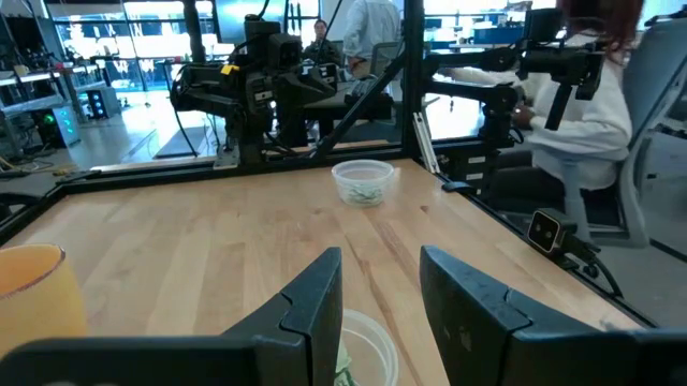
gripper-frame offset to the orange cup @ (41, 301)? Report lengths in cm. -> Move the gripper 23.9 cm left, 10.6 cm down and 11.7 cm forward.
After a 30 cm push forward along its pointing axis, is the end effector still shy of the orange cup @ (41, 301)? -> No
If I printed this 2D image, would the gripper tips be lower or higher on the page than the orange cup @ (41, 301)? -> The gripper tips are higher in the 2D image.
